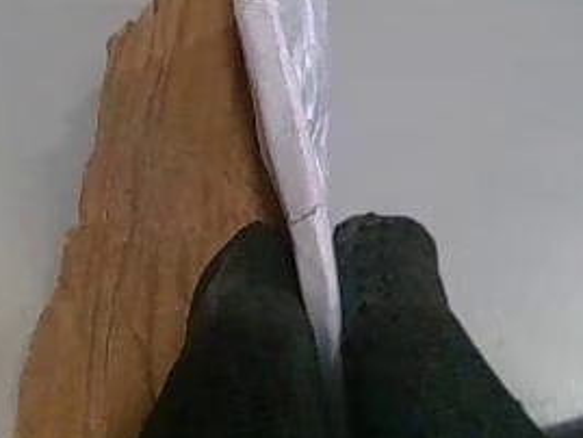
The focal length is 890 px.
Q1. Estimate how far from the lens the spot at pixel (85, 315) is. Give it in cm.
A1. around 10.6 cm

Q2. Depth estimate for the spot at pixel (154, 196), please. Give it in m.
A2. around 0.112 m

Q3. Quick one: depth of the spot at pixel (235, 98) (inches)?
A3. around 4.6 in

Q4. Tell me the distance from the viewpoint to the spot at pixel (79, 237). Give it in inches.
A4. around 4.5 in

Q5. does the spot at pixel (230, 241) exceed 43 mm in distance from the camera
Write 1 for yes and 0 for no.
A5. 1

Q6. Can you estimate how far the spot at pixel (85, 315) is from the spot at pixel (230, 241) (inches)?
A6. around 0.8 in

